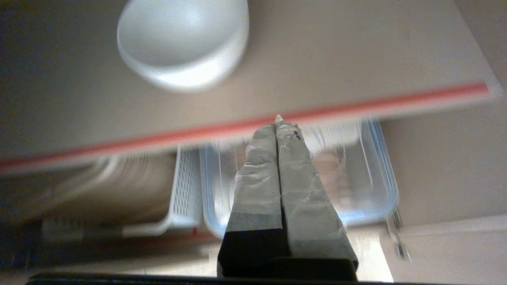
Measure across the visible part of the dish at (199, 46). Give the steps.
Real size ≈ 11.7 cm
Edge pixels: (117, 46), (246, 46)
Apparent size = 246 − 117 = 129 px
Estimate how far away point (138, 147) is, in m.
0.255
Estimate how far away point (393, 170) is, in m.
0.435
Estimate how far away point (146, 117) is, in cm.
26.7
